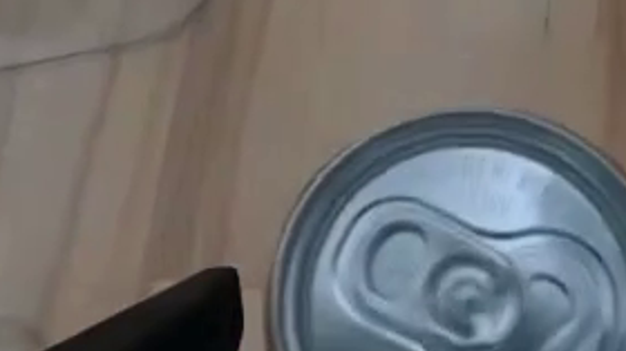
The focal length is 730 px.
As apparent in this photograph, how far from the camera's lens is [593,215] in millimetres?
97

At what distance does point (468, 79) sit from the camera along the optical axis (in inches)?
9.07

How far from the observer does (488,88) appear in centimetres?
22.8

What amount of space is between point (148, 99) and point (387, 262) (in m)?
0.167

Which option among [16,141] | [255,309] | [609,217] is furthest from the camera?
[16,141]

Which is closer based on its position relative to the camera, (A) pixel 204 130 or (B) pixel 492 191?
(B) pixel 492 191

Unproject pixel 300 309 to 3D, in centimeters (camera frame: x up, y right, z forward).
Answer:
(-1.9, -0.1, 10.5)

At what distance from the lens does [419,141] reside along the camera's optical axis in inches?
4.17

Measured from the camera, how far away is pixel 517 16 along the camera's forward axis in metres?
0.232

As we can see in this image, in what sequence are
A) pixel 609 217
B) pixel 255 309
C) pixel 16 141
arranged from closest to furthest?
pixel 609 217 < pixel 255 309 < pixel 16 141

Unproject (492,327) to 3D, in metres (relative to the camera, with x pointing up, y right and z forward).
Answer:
(-0.021, 0.025, 0.096)

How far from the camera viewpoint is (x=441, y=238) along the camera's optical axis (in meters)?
0.101

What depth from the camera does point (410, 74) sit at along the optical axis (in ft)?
0.771

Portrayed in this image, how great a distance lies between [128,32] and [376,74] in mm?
88

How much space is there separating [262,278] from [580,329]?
0.145 meters

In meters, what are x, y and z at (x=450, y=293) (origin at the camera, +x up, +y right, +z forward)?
(-0.016, 0.019, 0.099)

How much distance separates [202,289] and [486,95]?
15.2 centimetres

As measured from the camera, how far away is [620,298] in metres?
0.094

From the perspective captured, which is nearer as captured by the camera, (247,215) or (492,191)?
(492,191)

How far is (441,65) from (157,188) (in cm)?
10.0

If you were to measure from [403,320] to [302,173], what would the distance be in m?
0.137

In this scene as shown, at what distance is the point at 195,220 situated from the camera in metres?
0.239

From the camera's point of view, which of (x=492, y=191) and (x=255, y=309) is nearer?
(x=492, y=191)
